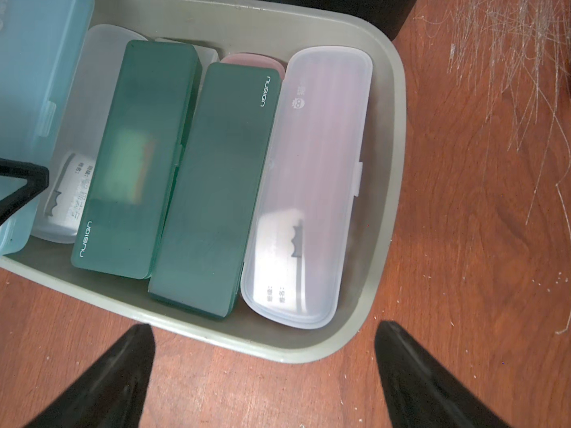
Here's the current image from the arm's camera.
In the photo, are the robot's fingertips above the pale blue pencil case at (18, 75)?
No.
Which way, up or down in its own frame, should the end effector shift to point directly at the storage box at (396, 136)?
Move up.
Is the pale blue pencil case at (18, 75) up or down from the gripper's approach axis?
It's up in the gripper's frame.
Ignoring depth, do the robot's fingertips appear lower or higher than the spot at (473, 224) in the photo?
In the photo, the robot's fingertips appear lower than the spot at (473, 224).
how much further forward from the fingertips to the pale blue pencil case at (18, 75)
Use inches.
5.8 in.
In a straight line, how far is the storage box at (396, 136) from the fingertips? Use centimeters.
Around 16.5 cm, I'd say.
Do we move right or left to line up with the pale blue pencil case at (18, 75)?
That's left.
